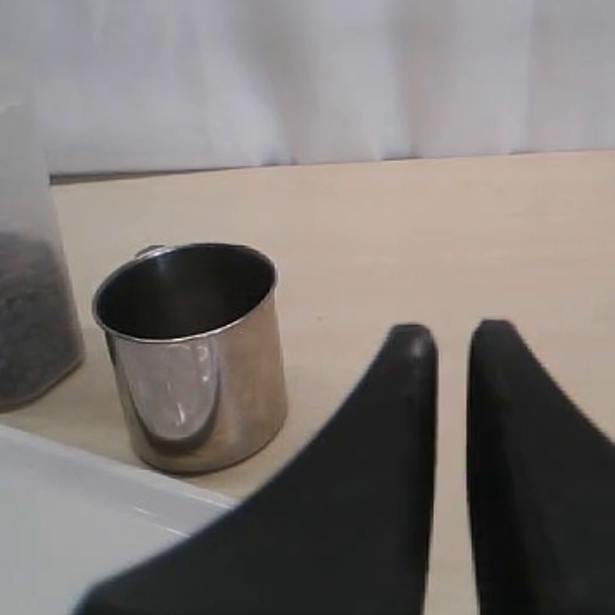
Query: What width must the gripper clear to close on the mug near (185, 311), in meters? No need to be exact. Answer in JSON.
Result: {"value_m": 0.08}
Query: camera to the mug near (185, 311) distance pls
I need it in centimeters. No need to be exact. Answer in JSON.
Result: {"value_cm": 44}
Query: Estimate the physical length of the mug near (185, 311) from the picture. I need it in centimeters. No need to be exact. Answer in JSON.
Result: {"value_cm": 11}
